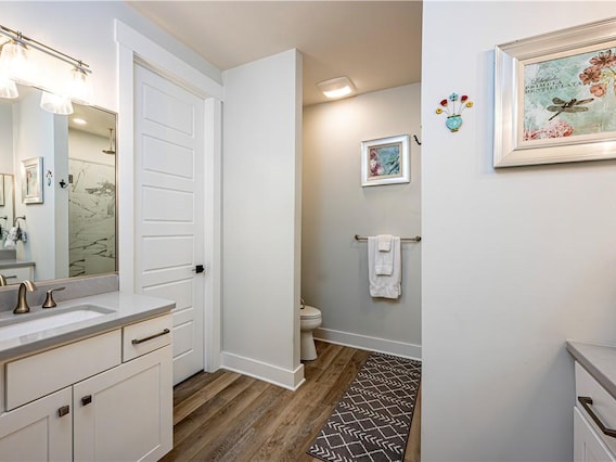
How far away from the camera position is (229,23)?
1.85 m

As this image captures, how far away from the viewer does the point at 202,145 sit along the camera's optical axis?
2.31m

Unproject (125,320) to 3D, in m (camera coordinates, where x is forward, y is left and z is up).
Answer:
(1.16, 0.77, -0.38)

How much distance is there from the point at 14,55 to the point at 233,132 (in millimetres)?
1341

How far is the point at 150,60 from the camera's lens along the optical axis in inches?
71.8

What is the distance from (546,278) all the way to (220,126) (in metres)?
2.34

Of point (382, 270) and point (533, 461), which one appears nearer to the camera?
point (533, 461)

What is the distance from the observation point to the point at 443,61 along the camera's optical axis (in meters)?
1.22

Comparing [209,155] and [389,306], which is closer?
[209,155]

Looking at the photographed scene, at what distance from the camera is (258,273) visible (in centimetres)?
227

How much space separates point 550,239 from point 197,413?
2.09m

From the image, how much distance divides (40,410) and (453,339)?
1.55 m

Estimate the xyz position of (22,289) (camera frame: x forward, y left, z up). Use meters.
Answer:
(1.20, 1.27, -0.26)

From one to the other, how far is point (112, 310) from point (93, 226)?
2.00 ft

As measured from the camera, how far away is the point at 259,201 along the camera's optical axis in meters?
2.25

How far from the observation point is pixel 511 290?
114cm

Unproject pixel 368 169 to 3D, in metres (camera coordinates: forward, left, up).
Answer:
(2.81, -0.59, 0.60)

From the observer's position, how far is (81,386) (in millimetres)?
1020

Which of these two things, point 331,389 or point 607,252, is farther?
point 331,389

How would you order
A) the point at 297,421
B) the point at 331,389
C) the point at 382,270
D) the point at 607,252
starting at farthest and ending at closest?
the point at 382,270, the point at 331,389, the point at 297,421, the point at 607,252

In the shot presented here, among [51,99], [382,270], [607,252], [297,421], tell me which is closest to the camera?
[607,252]

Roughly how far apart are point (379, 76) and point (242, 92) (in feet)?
3.97

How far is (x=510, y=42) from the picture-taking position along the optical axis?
3.64 ft
